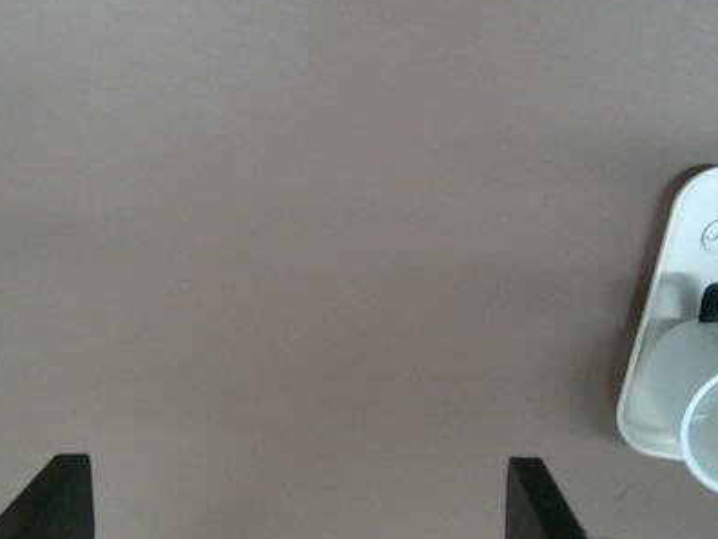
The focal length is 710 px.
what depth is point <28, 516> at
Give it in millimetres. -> The camera is 124 millimetres from point <28, 516>.
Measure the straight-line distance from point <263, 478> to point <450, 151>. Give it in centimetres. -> Somewhere around 29.5 centimetres.
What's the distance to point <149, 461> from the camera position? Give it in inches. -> It's about 22.3 inches away.
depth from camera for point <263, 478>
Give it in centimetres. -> About 56.8 centimetres from the camera.
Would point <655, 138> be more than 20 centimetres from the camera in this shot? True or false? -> true
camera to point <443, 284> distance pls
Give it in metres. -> It's about 0.516 metres away.
